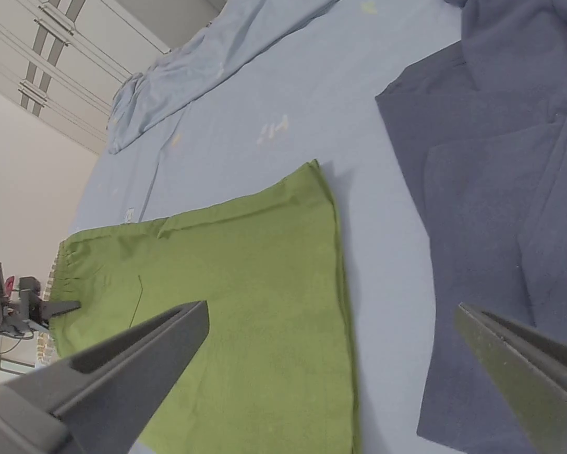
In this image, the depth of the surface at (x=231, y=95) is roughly 447 mm.
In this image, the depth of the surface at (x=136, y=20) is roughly 913 mm.
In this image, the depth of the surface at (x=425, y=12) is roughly 225 mm.
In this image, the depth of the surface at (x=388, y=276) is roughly 178 mm.
